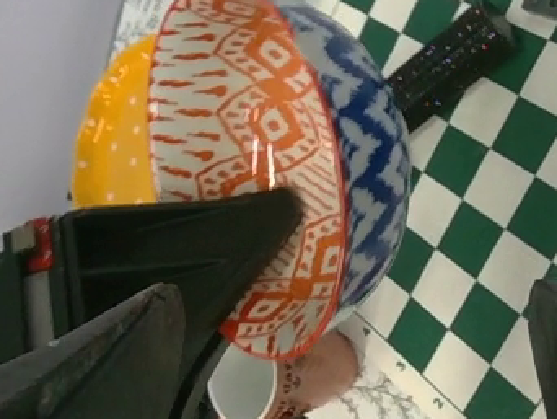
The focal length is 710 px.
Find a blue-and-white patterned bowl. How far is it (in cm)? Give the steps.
Location: (368, 123)
Edges: (327, 15), (385, 273)
Apparent size = sqrt((385 - 327)^2 + (273 - 15)^2) = 264 px
Actual size ≈ 7.3 cm
Distance from the camera = focal length * actual size / apparent size = 710 * 7.3 / 264 = 19.6 cm
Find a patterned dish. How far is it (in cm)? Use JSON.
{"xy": [243, 139], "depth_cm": 26.0}
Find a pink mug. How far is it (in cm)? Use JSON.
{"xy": [263, 392], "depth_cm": 44.0}
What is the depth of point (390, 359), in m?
0.48
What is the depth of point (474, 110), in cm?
45.5
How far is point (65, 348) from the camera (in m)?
0.10
